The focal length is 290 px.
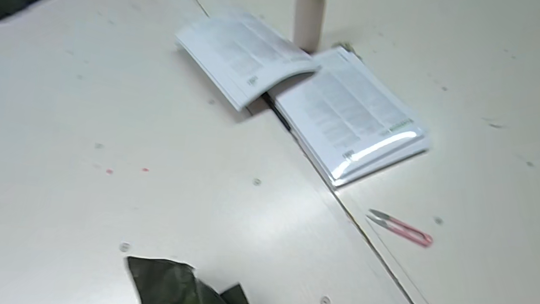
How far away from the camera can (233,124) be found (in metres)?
0.61

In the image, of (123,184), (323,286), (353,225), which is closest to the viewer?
(323,286)

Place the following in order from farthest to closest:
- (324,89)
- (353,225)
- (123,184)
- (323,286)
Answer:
(324,89) > (123,184) > (353,225) > (323,286)

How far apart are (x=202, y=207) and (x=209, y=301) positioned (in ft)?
0.60

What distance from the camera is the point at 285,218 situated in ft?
1.62

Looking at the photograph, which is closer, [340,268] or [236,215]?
[340,268]

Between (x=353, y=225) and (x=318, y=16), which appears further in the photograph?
(x=318, y=16)

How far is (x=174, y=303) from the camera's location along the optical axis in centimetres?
38.5

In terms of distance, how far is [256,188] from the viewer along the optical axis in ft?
1.74

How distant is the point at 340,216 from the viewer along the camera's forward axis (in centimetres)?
49.9

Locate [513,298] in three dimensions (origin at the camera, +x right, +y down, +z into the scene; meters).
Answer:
(0.395, 0.238, 0.473)

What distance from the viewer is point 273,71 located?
1.992 ft

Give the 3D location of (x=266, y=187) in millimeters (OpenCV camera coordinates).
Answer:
(-7, 63, 531)

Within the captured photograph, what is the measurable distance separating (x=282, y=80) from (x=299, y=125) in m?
0.10

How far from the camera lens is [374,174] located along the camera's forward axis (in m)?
0.54

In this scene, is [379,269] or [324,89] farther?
[324,89]

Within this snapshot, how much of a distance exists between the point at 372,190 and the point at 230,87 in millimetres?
343

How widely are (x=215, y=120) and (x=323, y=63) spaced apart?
0.27 meters

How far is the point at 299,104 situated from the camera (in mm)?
611

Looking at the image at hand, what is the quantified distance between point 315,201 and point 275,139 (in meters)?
0.15

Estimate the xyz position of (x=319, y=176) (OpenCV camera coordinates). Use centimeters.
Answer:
(9.0, 4.4, 53.7)

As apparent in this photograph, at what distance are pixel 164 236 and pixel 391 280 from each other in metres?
0.37

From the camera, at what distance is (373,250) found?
0.47m
